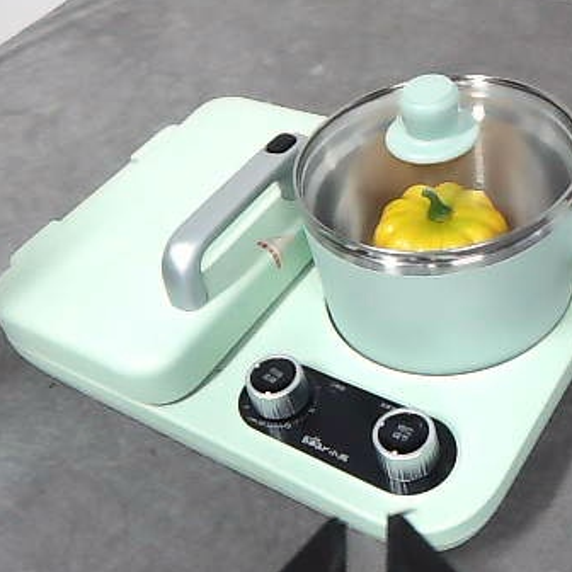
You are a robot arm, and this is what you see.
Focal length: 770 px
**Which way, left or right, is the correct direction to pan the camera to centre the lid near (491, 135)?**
right

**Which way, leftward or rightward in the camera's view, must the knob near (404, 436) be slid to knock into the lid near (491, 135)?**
rightward

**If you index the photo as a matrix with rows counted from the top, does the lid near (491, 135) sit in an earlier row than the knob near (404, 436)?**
yes

